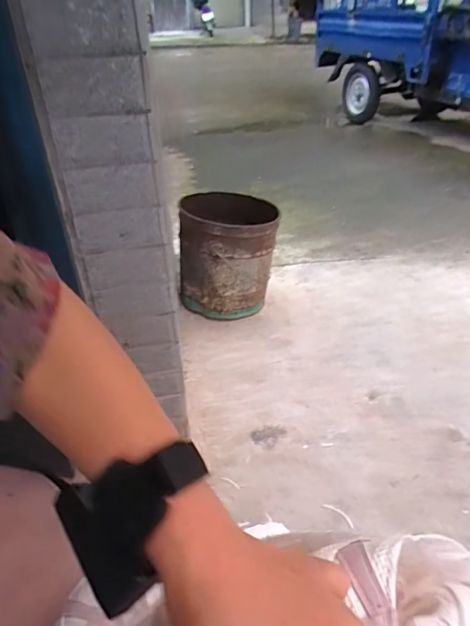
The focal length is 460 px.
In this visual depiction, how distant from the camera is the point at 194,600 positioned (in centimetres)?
20.1

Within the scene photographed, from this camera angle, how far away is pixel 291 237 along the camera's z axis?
6.653 ft

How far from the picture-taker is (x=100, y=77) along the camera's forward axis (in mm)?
537

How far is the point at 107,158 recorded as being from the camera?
1.981 feet

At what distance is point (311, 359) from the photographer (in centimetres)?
126.3

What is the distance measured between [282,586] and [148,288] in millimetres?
569

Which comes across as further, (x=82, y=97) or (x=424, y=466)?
(x=424, y=466)

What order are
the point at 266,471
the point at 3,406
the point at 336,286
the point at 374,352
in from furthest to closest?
the point at 336,286 → the point at 374,352 → the point at 266,471 → the point at 3,406

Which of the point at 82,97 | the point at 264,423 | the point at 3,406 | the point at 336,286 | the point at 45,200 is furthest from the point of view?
the point at 336,286

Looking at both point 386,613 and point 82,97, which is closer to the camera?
point 386,613

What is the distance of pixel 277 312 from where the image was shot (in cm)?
145.1

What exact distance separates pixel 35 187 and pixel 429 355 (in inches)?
44.33

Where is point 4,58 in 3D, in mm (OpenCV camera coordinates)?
(-234, -258, 462)

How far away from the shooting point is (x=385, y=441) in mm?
1036

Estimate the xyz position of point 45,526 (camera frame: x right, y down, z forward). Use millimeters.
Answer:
(-343, 386, 823)

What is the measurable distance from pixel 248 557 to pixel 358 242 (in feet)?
5.991

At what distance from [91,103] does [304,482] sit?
31.14 inches

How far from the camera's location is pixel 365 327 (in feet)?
4.626

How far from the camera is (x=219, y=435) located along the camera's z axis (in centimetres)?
102.5

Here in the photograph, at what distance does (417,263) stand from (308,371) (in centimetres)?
90.6

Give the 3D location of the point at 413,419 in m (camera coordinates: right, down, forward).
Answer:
(0.430, 0.255, 1.095)

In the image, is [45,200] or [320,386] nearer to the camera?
[45,200]
